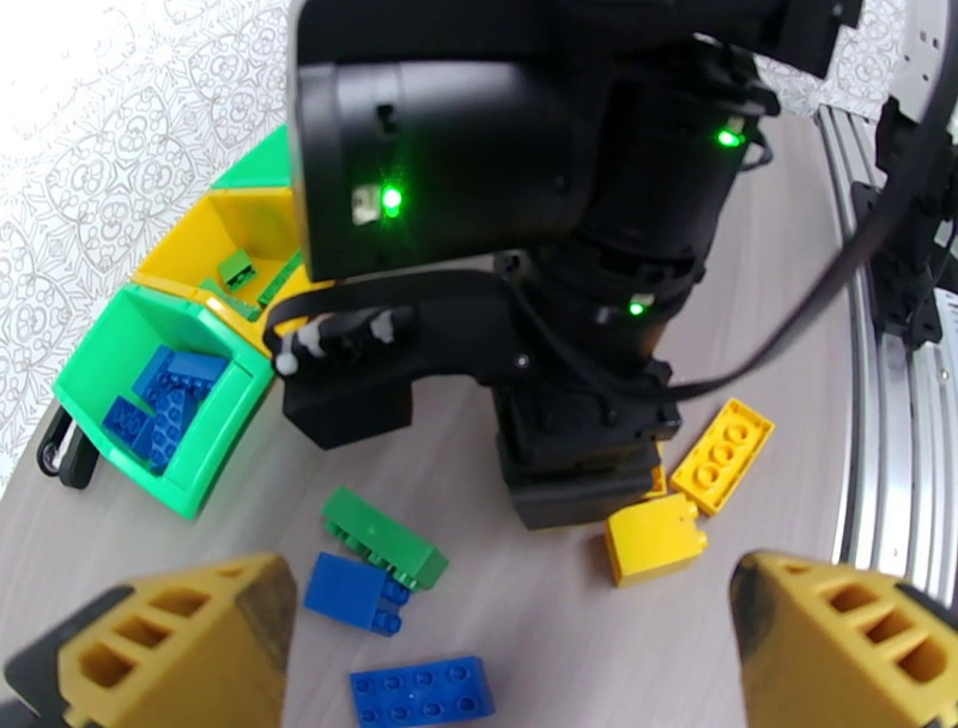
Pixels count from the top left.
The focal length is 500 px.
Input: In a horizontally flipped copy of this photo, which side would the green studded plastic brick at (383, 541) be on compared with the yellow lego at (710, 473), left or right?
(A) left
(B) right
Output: B
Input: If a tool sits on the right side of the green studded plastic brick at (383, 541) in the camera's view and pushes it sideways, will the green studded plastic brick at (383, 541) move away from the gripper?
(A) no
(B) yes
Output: B
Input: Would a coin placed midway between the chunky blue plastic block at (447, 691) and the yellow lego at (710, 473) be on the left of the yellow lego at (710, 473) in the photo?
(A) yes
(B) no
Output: A
